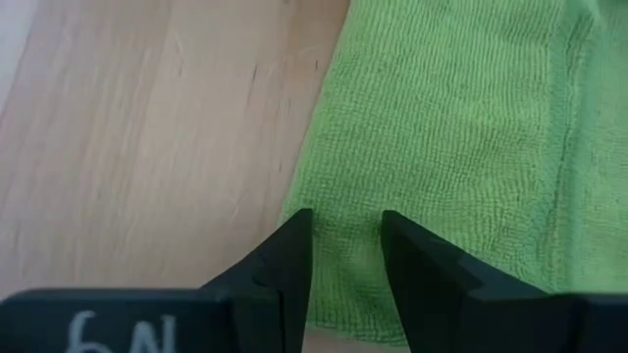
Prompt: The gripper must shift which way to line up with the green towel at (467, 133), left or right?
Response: right

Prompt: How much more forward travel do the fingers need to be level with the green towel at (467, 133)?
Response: approximately 2.6 cm

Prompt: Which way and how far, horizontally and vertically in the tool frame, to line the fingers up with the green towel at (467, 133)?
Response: 4.9 cm to the right, 2.8 cm up

